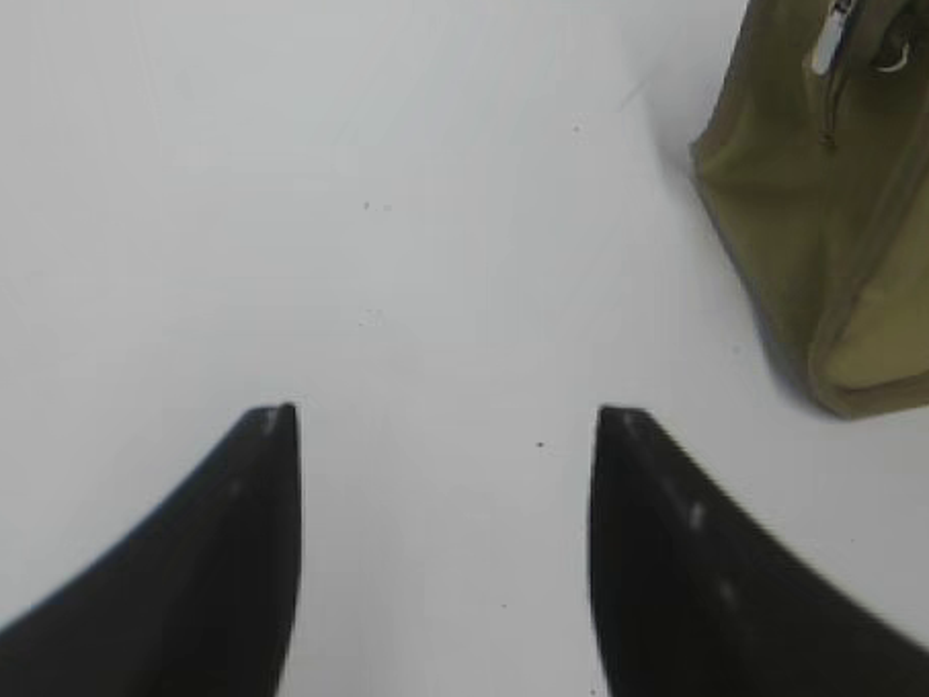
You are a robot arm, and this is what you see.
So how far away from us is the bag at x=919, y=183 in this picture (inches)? roughly 13.3 in
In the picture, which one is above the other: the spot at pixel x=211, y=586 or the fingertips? the fingertips
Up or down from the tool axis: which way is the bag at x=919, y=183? down
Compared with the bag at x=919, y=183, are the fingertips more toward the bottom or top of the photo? bottom
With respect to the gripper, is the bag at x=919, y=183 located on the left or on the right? right
